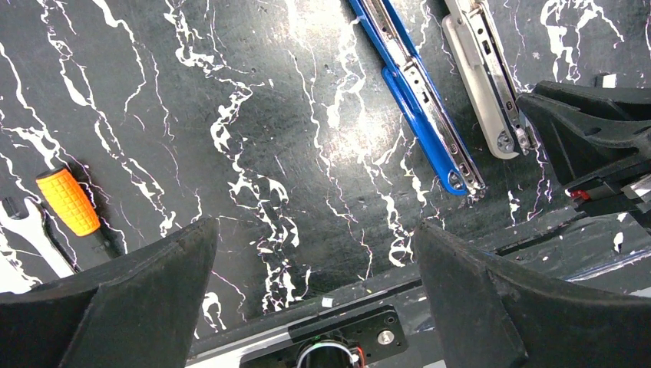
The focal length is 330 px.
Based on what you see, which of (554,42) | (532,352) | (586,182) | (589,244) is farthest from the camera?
(589,244)

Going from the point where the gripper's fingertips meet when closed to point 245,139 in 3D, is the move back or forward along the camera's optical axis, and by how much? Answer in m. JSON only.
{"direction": "forward", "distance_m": 0.161}

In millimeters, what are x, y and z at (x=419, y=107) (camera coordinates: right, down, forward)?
(87, -69, 289)

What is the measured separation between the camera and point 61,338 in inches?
2.39

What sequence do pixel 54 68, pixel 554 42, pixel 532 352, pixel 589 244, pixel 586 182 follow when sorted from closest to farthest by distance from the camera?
pixel 532 352 < pixel 586 182 < pixel 54 68 < pixel 554 42 < pixel 589 244

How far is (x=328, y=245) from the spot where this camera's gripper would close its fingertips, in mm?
212

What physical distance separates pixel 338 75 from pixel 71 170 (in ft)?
0.861

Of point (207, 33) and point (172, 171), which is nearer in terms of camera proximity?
point (207, 33)

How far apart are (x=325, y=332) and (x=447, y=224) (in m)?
0.191

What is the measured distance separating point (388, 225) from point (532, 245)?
17.9 cm

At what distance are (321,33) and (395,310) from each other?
1.033 feet

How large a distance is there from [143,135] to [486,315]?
30.6cm

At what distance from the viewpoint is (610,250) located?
39.5cm

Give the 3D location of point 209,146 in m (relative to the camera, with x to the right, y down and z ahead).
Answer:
(-0.103, -0.038, 0.309)

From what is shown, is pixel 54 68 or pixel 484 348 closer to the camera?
pixel 484 348

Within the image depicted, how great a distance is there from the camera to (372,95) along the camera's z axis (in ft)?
1.010

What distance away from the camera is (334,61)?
29.5 cm

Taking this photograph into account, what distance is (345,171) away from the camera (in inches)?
12.98

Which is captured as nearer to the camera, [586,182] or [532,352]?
[532,352]

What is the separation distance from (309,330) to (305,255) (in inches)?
4.04

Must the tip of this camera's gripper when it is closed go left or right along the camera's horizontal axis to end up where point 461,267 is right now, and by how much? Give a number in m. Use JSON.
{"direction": "right", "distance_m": 0.046}

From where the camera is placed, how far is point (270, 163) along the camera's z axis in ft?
1.051

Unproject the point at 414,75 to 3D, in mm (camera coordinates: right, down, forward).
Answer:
(80, -95, 281)

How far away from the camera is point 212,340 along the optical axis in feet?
1.263

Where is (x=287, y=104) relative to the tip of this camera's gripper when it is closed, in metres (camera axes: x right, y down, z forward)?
(-0.027, -0.093, 0.154)

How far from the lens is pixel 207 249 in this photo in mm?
138

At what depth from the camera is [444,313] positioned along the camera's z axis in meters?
0.114
